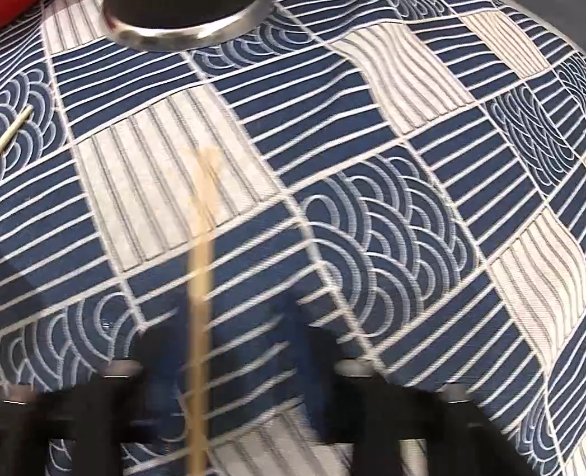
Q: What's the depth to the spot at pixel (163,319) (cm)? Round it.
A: ~12 cm
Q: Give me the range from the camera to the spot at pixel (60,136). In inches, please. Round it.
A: ~5 in
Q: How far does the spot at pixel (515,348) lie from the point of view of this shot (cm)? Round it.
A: ~14 cm
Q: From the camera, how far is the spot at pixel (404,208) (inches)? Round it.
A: ~6 in
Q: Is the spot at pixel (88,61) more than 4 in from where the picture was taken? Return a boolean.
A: True
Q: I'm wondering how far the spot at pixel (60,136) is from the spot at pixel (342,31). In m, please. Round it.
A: ~0.18 m
